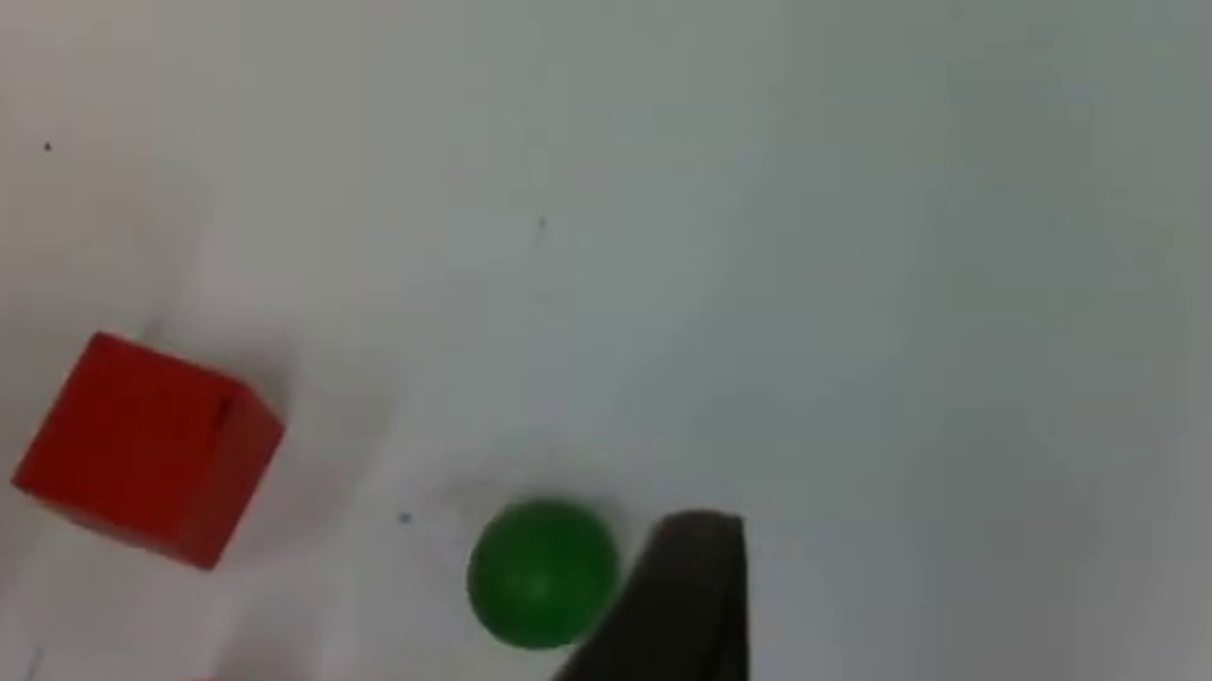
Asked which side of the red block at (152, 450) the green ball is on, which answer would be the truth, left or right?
Right.
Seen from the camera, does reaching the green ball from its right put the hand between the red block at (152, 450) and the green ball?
No.
